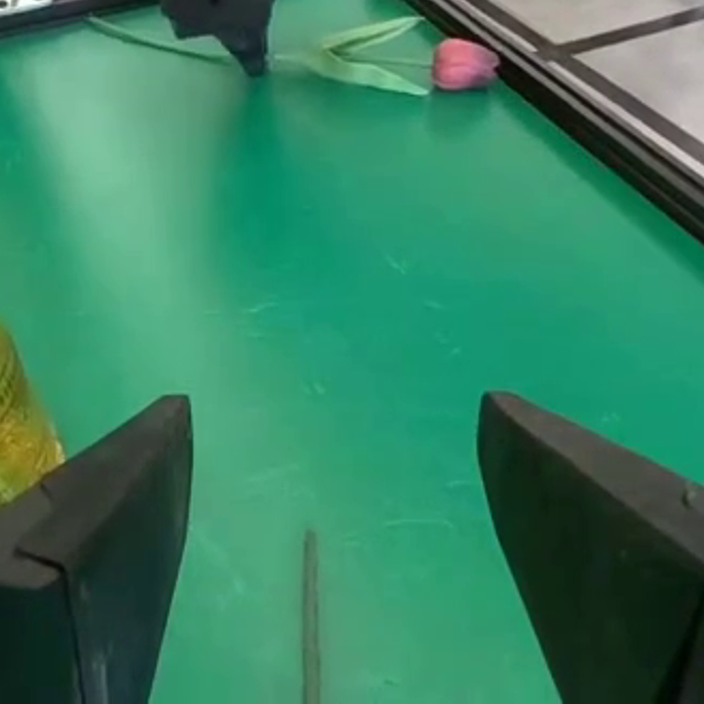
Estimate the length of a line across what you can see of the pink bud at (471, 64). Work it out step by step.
Actual size ≈ 4.5 cm
Edge pixels: (432, 64), (496, 64)
Apparent size = 496 − 432 = 64 px
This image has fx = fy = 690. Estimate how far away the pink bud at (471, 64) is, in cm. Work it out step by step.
Distance = focal length × actual size / apparent size = 690 × 4.5 / 64 = 48.5 cm
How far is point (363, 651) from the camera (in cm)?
25.0
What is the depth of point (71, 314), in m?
0.363
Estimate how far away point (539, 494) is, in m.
0.085
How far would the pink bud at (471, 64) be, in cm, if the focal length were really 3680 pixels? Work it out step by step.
Distance = focal length × actual size / apparent size = 3680 × 4.5 / 64 = 258.8 cm
